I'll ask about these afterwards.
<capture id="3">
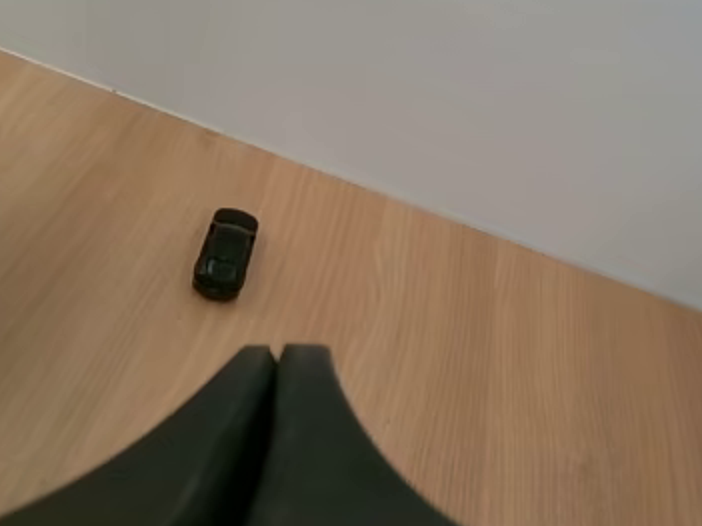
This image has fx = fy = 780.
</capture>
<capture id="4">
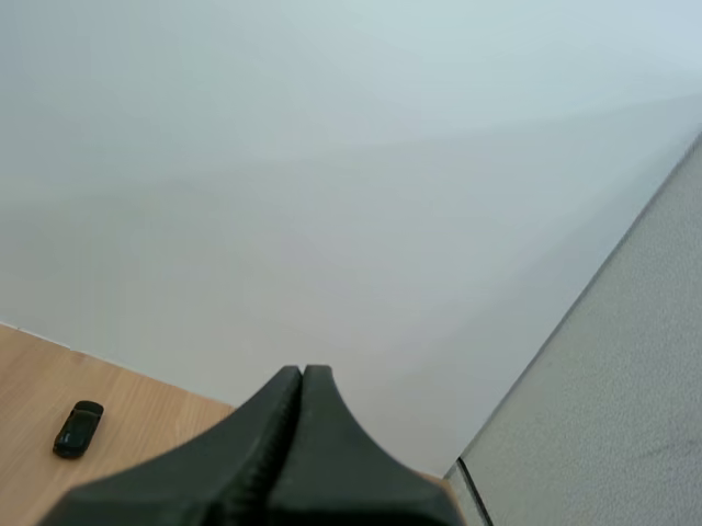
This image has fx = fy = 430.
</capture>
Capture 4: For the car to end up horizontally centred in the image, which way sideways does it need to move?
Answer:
right
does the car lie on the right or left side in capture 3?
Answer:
left
